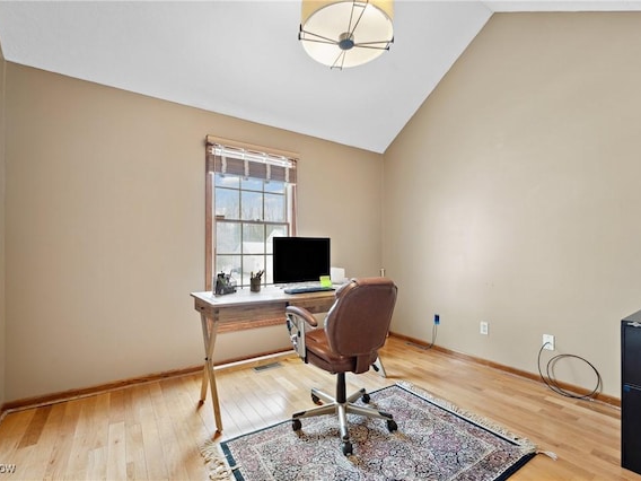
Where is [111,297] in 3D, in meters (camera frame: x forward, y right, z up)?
(2.52, -1.66, -0.45)

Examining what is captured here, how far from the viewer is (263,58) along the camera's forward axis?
107 inches

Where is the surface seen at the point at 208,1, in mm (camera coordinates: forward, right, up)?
(2213, -780, 1650)

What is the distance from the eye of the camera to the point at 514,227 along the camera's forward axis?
294cm

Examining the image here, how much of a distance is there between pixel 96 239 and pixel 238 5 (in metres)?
2.04

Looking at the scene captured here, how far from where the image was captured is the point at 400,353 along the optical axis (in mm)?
3461

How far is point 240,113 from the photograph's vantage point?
312cm

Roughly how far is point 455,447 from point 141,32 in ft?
11.1

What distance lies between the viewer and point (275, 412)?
2216 millimetres

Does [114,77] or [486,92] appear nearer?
[114,77]

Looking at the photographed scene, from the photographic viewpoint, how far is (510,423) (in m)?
2.10

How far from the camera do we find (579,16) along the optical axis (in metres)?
2.53

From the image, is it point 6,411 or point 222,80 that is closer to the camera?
point 6,411

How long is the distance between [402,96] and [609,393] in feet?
10.4

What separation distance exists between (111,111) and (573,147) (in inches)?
144

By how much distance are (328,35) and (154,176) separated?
5.92ft

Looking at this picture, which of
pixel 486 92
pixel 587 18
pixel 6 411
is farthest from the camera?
pixel 486 92

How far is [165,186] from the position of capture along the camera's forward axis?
2.76 m

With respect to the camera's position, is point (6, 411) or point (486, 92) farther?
point (486, 92)

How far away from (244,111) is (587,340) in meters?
3.48

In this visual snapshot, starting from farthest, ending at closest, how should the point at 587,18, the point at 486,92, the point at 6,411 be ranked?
the point at 486,92 > the point at 587,18 > the point at 6,411

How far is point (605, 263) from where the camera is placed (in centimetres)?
242

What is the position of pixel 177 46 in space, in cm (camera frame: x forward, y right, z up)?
(244, -109, 148)
